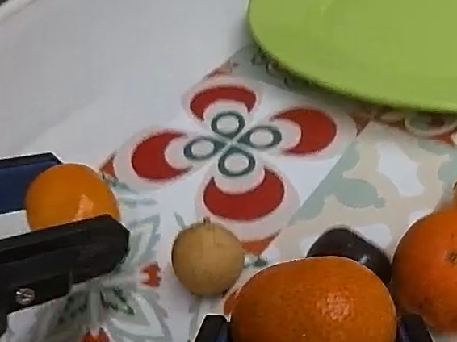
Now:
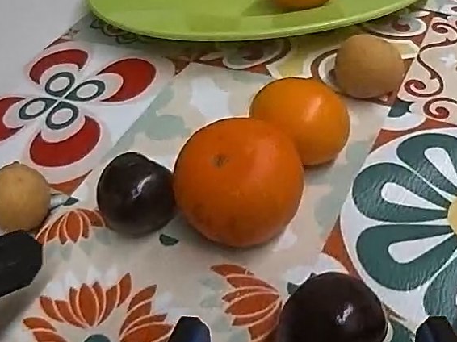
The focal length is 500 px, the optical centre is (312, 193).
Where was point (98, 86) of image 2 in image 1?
[273, 134]
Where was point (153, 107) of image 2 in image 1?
[340, 168]
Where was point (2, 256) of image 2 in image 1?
moved
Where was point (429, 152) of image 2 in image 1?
out of view
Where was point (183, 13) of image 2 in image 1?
[358, 64]
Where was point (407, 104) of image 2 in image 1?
out of view
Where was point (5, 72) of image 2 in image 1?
[152, 99]
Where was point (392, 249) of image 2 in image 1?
out of view
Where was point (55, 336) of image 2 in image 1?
out of view
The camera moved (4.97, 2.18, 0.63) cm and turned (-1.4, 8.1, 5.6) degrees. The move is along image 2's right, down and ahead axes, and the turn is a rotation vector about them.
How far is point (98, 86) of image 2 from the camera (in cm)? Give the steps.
Match in image 1: (273, 134)
Lens distortion: too large to triangulate
Estimated depth ~ 22.2 cm
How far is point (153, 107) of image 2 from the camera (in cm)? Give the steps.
Match in image 1: (340, 168)
Lens distortion: too large to triangulate
Estimated depth ~ 20.9 cm
